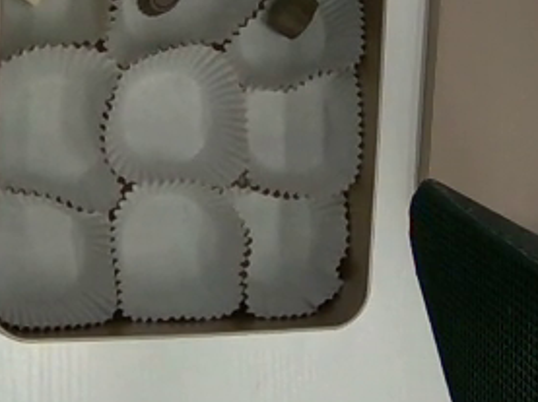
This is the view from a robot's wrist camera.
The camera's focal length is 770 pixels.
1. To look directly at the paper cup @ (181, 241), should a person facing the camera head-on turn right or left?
Right.
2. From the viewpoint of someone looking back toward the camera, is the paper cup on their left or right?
Right.
